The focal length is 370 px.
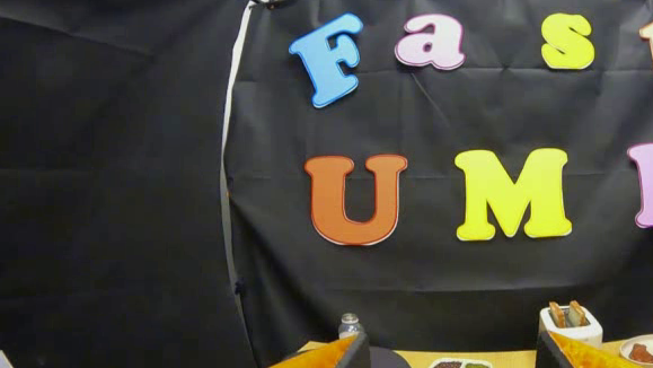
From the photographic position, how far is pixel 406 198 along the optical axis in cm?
102.9

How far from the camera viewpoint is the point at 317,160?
1150 millimetres

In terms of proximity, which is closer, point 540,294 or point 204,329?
point 540,294

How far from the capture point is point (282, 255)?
1.134m

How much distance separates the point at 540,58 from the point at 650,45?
407 mm

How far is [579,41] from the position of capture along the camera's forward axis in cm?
86.2

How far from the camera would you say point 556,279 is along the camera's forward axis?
0.806 meters

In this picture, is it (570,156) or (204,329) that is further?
(204,329)

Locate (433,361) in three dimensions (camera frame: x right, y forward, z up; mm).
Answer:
(239, 812, -533)

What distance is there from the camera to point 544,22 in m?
0.919

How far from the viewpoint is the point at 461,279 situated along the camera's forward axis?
0.938 m

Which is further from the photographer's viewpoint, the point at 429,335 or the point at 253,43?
the point at 253,43

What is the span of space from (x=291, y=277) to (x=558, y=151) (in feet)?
3.051

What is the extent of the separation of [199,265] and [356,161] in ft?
2.091

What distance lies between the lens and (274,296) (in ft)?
3.793

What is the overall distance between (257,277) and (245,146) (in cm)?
49.3

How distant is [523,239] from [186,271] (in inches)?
40.18

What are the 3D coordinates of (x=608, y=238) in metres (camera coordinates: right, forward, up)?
(0.745, 0.742, -0.180)

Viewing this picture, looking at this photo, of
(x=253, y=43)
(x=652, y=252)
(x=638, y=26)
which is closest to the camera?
(x=652, y=252)

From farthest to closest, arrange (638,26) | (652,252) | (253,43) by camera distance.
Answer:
(253,43)
(638,26)
(652,252)

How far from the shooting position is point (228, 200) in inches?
48.43

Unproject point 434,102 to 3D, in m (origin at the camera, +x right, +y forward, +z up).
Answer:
(0.318, 1.034, 0.285)

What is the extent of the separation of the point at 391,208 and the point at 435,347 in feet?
1.613
